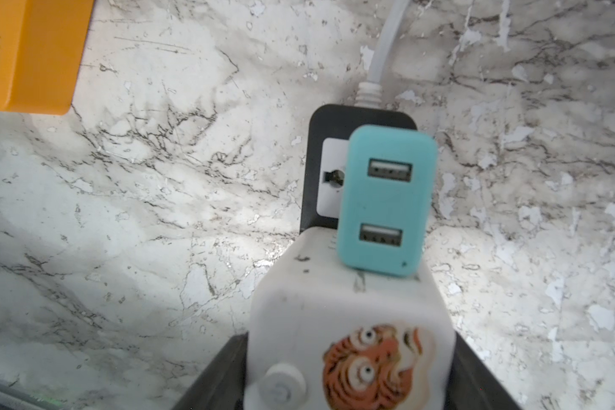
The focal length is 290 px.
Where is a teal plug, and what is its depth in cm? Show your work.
Position in the image: (392, 155)
Opposite edges: (376, 271), (396, 128)
Apparent size = sqrt((396 - 376)^2 + (271 - 128)^2) = 144 px
Real size ≈ 3.9 cm
Distance from the camera = focal length * real size / apparent size = 290 * 3.9 / 144 = 7.9 cm
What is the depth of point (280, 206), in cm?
16.9
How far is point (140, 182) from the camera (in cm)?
17.9
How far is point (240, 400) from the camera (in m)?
0.084
